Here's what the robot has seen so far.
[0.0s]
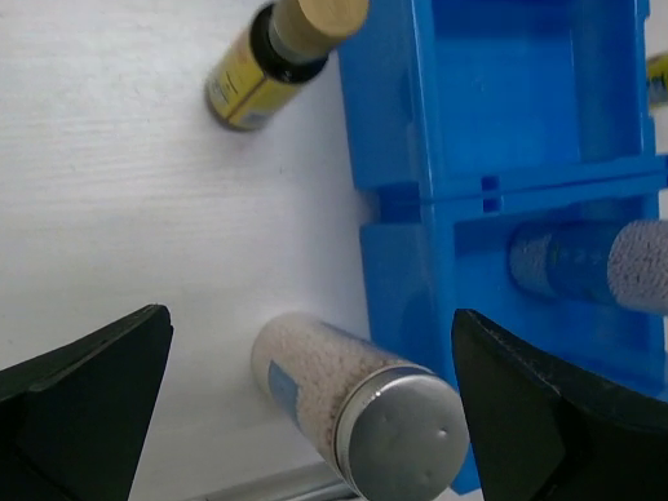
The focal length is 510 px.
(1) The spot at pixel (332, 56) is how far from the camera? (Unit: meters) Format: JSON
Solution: {"estimate_m": 0.341}
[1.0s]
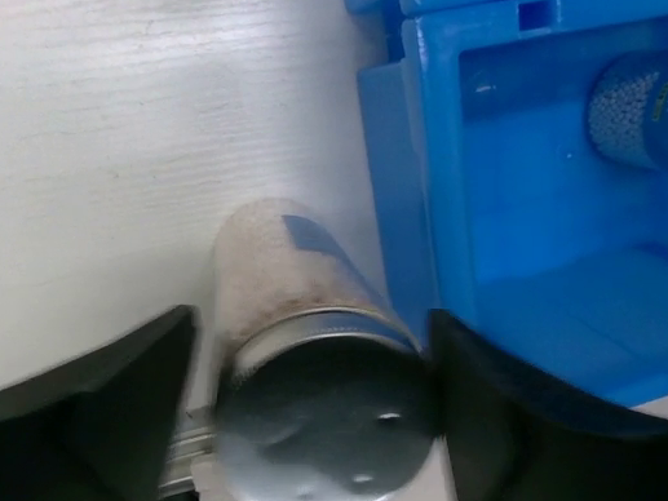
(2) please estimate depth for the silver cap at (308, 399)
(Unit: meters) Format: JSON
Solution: {"estimate_m": 0.115}
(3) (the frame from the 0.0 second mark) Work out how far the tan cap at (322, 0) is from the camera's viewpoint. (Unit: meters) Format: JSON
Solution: {"estimate_m": 0.176}
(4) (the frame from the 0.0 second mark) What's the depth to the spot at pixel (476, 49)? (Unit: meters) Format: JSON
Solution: {"estimate_m": 0.380}
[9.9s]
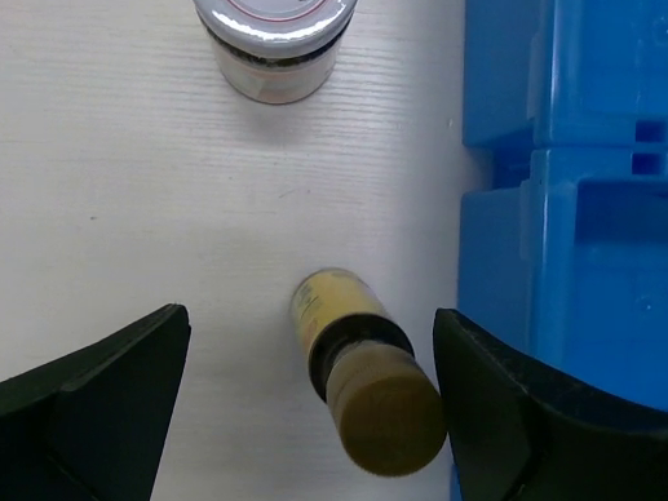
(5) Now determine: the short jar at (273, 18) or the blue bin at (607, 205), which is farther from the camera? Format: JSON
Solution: {"estimate": "blue bin"}
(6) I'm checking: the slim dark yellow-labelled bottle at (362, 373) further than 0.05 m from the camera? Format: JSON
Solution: {"estimate": true}
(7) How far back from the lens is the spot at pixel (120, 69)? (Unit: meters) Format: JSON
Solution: {"estimate_m": 0.253}
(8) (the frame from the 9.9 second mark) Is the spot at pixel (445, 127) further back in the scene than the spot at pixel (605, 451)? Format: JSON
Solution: {"estimate": true}
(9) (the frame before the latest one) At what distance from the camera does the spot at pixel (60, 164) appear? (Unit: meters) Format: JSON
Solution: {"estimate_m": 0.228}
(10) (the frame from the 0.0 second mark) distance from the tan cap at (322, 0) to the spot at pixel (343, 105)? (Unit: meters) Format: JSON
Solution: {"estimate_m": 0.169}
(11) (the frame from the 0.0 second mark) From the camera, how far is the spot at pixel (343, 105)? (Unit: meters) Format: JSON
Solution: {"estimate_m": 0.345}
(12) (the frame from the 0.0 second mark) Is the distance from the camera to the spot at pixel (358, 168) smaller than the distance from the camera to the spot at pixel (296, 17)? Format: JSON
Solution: {"estimate": false}
